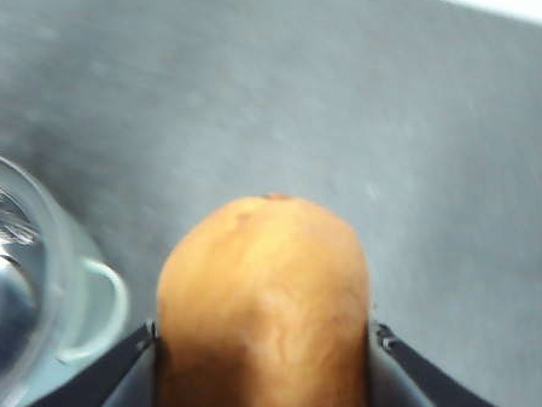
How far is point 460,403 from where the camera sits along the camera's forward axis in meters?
0.09

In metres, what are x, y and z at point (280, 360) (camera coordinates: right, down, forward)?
(0.002, 0.029, 0.100)

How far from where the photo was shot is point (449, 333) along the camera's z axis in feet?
1.48

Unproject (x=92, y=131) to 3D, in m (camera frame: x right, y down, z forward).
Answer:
(-0.170, -0.069, 0.519)

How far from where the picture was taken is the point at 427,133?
1.748ft

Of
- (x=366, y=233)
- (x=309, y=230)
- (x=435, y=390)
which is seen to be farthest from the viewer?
(x=366, y=233)

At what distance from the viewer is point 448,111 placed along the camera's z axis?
544 millimetres

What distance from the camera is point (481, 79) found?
56.3cm

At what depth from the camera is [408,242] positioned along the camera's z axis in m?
0.48

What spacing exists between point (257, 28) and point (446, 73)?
20.0 cm

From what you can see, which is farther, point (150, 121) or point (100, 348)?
point (150, 121)

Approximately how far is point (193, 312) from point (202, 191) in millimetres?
393

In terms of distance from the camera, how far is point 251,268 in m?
0.11

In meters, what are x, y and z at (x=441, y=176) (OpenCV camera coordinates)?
(0.159, -0.025, 0.513)

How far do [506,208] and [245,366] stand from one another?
1.509ft

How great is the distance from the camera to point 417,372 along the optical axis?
4.07 inches

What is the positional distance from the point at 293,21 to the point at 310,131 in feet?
0.46

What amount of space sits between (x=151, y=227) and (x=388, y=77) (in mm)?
281

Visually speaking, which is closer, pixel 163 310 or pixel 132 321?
pixel 163 310

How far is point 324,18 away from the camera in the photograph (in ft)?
1.95

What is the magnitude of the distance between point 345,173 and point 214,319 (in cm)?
41.7

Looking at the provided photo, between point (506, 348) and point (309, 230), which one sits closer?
point (309, 230)

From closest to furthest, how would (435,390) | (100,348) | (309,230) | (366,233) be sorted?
(435,390)
(309,230)
(100,348)
(366,233)
